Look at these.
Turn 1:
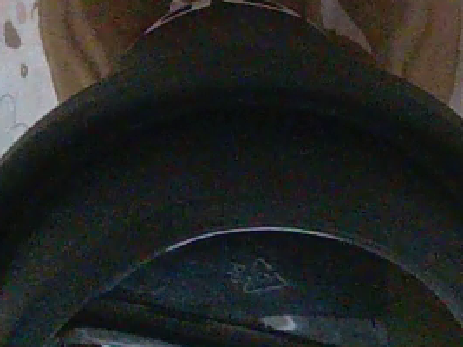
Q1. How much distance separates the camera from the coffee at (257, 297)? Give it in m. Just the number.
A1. 0.076

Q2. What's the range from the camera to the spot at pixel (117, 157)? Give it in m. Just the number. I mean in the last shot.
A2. 0.079

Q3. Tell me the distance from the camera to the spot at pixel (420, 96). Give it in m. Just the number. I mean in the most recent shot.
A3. 0.082

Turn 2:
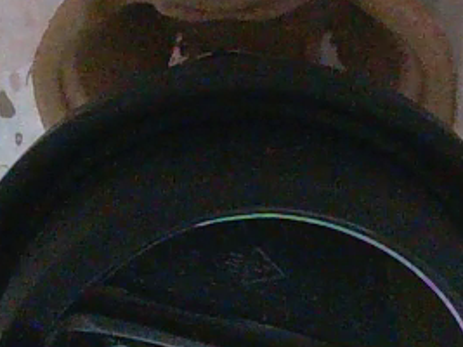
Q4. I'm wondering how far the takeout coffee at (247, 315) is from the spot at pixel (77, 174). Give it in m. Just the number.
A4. 0.027

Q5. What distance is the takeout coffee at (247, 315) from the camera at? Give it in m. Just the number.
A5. 0.079

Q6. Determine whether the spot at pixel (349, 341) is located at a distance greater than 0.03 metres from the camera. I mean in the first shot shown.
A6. Yes.

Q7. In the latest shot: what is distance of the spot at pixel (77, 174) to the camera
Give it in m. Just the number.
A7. 0.084

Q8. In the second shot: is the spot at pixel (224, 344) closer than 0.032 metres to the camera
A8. No.

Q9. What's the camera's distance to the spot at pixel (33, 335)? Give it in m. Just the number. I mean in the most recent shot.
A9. 0.075

